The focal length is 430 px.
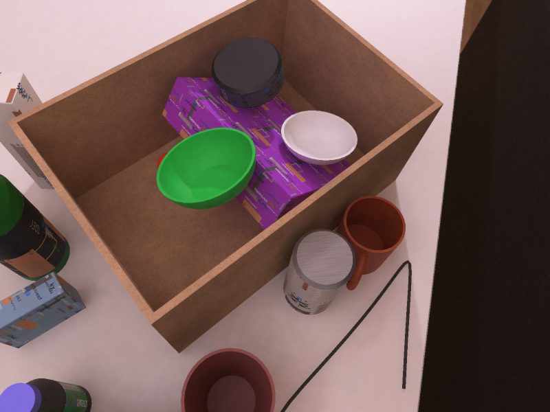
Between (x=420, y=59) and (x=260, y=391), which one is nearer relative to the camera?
(x=260, y=391)

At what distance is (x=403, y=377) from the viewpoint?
1.656 ft

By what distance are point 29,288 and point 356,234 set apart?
39.5 centimetres

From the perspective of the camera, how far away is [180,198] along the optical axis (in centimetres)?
45.3

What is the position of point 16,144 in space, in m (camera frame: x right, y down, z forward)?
(-0.297, -0.071, 0.492)

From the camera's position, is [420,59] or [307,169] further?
[420,59]

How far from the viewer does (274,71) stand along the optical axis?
0.50 m

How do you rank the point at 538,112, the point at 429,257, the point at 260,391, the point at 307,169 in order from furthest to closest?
the point at 538,112 > the point at 429,257 > the point at 307,169 > the point at 260,391

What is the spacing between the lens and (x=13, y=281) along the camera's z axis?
529 millimetres

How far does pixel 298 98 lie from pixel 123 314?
0.41m

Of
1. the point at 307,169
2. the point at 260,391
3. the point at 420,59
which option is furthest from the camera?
the point at 420,59

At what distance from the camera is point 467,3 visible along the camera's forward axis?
2.20 meters

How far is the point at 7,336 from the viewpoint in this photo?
458 mm

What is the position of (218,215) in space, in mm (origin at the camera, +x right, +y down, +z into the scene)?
(-77, 14, 583)

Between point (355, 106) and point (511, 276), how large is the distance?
1.705 ft

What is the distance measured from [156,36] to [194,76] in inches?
8.84

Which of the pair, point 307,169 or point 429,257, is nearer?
point 307,169

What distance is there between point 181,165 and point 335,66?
0.834 feet

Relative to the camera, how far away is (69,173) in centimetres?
53.7

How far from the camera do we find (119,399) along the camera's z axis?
47.8 centimetres

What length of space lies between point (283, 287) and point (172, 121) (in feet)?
0.82

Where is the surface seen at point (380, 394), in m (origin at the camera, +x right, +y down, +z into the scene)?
(0.122, 0.219, 0.498)

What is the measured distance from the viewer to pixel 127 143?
1.867 ft
